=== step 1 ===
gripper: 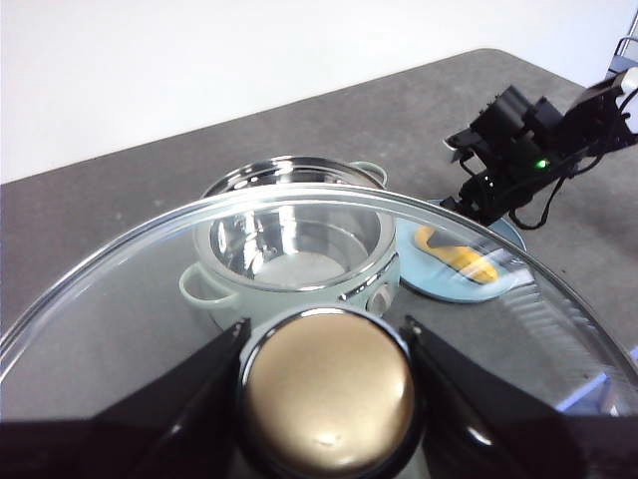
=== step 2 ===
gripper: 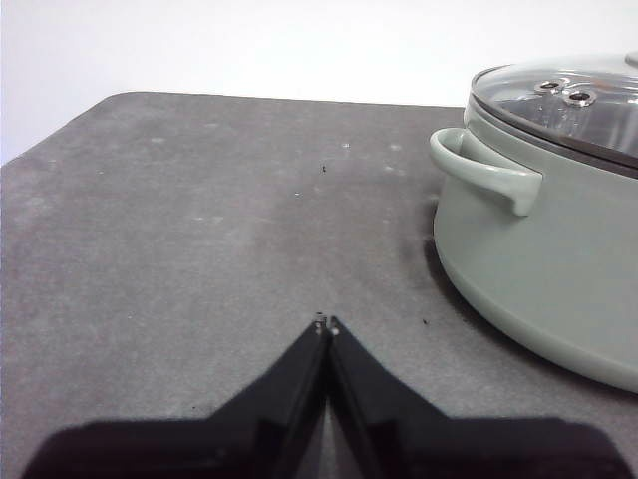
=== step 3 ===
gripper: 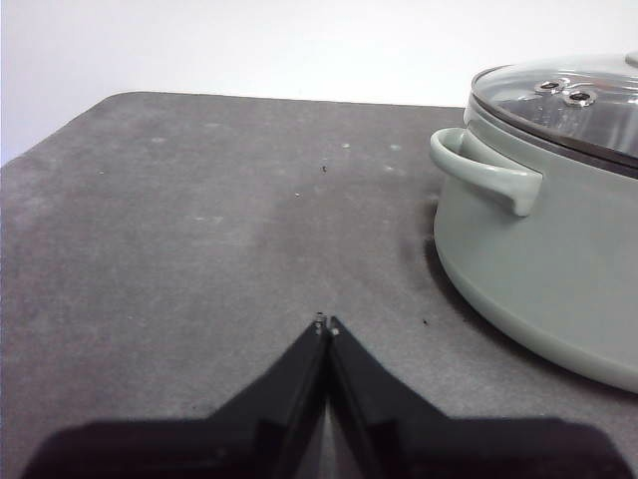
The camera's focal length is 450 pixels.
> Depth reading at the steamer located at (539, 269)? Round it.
about 24 centimetres
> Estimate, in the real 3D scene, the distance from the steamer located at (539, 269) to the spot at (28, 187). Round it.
about 46 centimetres
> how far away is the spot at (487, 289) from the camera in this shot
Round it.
about 28 centimetres
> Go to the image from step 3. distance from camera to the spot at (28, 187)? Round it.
about 45 centimetres
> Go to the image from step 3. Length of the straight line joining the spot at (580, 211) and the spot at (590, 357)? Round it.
about 8 centimetres
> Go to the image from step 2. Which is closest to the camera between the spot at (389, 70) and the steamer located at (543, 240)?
the steamer located at (543, 240)
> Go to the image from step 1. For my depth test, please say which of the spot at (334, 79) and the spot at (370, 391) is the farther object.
the spot at (334, 79)
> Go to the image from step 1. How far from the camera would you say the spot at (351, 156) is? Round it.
about 85 centimetres
